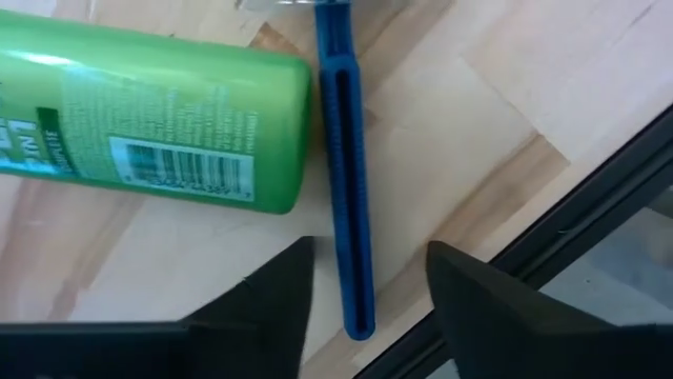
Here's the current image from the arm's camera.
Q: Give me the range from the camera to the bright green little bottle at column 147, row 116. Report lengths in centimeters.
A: Around 7.0 cm
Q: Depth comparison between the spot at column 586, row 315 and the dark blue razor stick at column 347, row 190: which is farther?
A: The dark blue razor stick at column 347, row 190
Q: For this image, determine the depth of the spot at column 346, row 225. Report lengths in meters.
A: Around 0.090 m
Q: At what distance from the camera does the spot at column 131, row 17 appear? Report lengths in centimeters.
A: Around 8.2 cm
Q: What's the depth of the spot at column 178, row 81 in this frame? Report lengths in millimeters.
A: Around 69 mm
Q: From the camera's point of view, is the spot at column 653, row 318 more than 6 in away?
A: No
